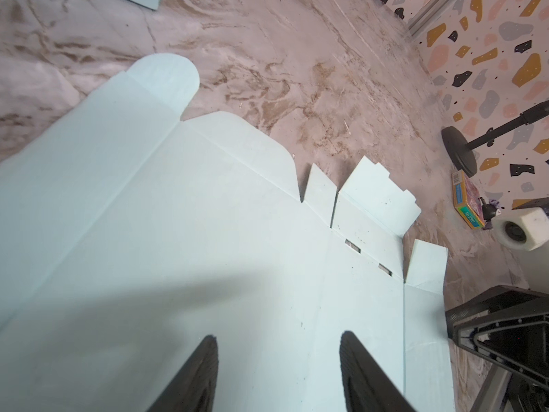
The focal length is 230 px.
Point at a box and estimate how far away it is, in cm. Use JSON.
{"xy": [464, 191], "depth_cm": 40.1}
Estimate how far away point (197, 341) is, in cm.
12.0
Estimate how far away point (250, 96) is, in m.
0.200
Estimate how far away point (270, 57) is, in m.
0.234
